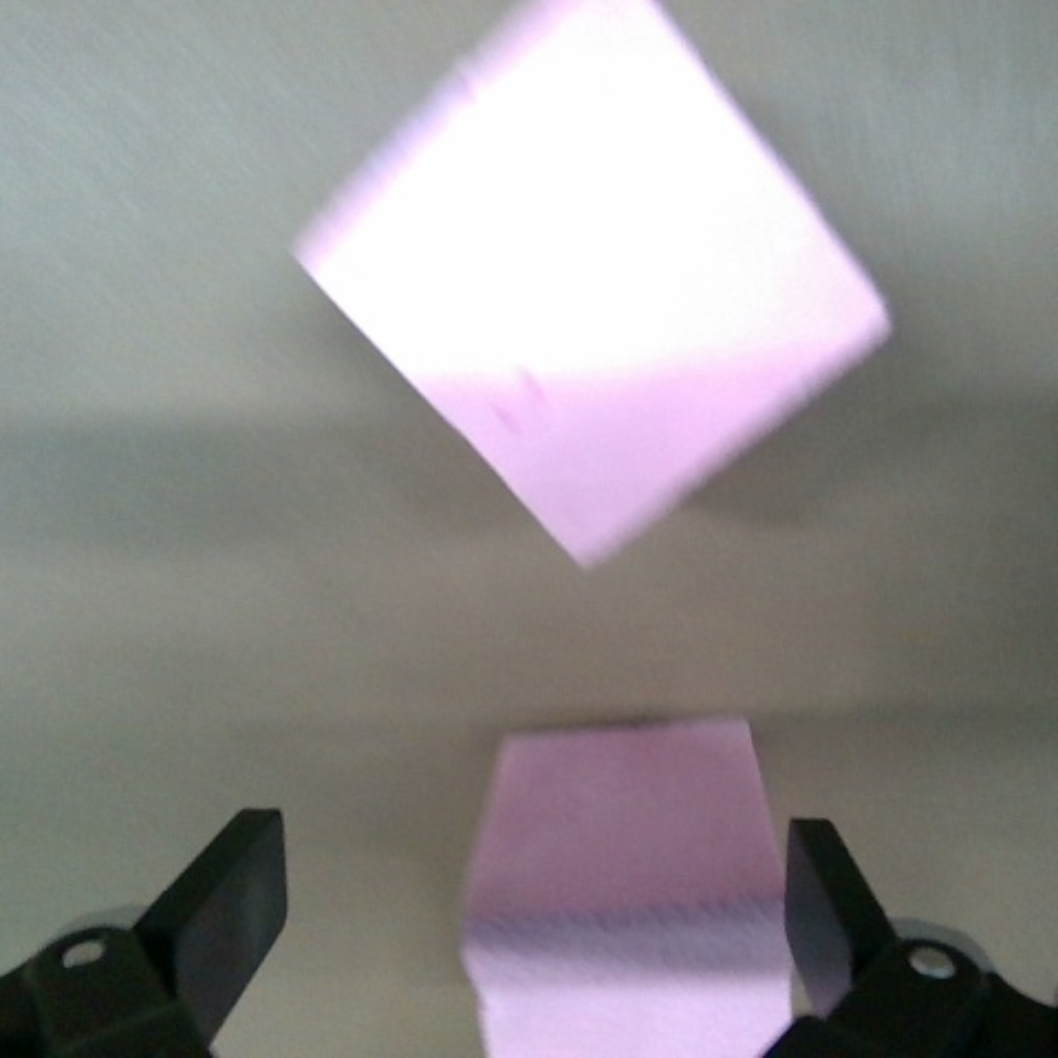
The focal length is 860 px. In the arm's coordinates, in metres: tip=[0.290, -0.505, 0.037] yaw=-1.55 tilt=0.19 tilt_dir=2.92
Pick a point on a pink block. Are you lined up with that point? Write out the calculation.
Pink block: at (580, 254)
Where the gripper would land: (537, 861)
Gap right in the picture ~ 0.011 m
Gap up in the picture ~ 0.110 m
Picture right, in the arm's axes = (cos(yaw), sin(yaw)) = (cos(-1.55), sin(-1.55)) = (0.021, -1.000)
Picture up, in the arm's axes = (-sin(yaw), cos(yaw)) = (1.000, 0.021)
Move = gap right * picture right + gap up * picture up = 0.011 * (0.021, -1.000) + 0.110 * (1.000, 0.021) = (0.110, -0.009) m
New position = tip + move = (0.290, -0.505) + (0.110, -0.009) = (0.400, -0.514) m
Length of the move = sqrt(0.110**2 + (-0.009)**2) = 0.110 m
Lined up (within 0.02 m)? 0.110 >= 0.02, so no
